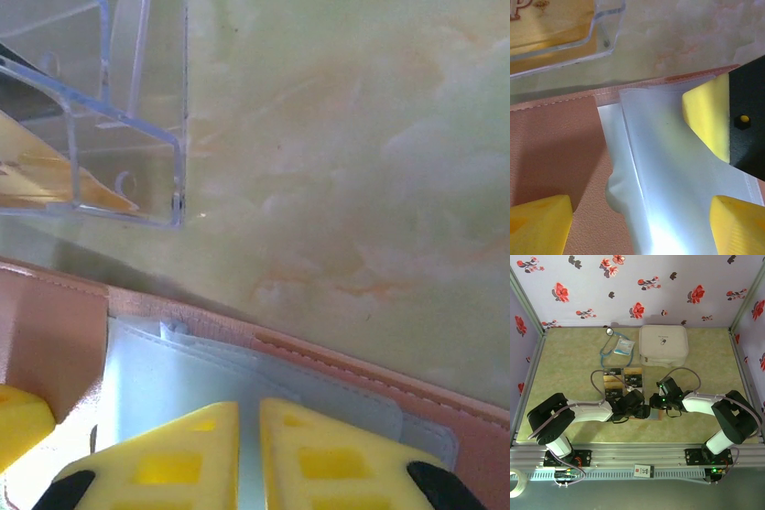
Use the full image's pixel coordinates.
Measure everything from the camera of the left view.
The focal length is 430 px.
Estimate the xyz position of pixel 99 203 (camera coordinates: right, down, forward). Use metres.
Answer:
(-0.035, -0.012, 0.096)

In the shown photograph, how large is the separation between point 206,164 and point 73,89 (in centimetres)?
3.4

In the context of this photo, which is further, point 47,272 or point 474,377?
point 47,272

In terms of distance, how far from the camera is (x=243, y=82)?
9.5 centimetres

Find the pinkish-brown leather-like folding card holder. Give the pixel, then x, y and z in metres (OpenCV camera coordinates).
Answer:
(39, 328), at (-0.071, 0.024, 0.138)

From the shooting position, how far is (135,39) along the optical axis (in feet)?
0.360

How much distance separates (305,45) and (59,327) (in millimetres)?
108

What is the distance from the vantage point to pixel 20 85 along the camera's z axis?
7.4 centimetres

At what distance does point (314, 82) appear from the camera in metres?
0.087

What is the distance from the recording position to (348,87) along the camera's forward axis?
84mm

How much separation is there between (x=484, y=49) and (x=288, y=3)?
4.0 centimetres

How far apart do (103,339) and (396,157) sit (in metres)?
0.093

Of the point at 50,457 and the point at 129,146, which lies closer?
the point at 129,146

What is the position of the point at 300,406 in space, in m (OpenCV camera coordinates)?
(0.009, 0.030, 0.085)

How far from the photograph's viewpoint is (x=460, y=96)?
74 mm

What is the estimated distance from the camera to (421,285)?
0.265ft

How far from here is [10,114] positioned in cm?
8.2

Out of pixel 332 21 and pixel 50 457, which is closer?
pixel 332 21
